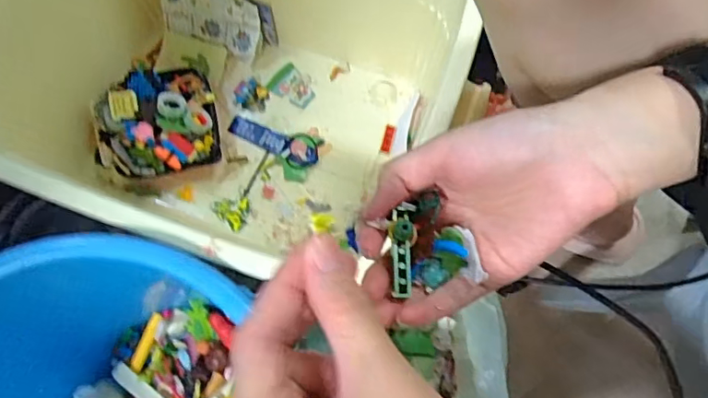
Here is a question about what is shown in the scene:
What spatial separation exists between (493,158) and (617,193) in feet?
0.185

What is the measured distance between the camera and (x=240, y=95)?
2.517 feet

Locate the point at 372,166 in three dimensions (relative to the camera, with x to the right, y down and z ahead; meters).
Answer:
(0.026, -0.045, 0.734)

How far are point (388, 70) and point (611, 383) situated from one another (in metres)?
0.507

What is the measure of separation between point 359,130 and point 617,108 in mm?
530

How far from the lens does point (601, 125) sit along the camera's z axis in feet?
0.798

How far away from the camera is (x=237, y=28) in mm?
755

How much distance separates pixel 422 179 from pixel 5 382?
1.772ft

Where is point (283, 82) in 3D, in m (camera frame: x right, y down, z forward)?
(-0.102, -0.169, 0.783)

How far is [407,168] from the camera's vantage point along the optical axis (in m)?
0.274

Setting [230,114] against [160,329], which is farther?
[230,114]

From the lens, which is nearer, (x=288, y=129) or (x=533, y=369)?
(x=533, y=369)

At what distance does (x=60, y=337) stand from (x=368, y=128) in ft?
1.523

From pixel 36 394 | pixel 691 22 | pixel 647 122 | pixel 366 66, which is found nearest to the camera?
pixel 647 122

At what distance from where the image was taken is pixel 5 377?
1.871 ft

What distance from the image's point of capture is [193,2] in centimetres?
74.6

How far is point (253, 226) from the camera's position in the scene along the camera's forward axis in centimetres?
73.5

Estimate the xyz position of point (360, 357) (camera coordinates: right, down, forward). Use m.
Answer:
(0.002, 0.053, 0.180)

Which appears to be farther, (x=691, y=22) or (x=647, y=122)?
(x=691, y=22)

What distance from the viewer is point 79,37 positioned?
79.1cm

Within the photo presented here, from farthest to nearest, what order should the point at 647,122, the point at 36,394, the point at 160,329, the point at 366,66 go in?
the point at 366,66 > the point at 160,329 > the point at 36,394 > the point at 647,122

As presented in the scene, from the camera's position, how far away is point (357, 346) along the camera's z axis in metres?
0.182
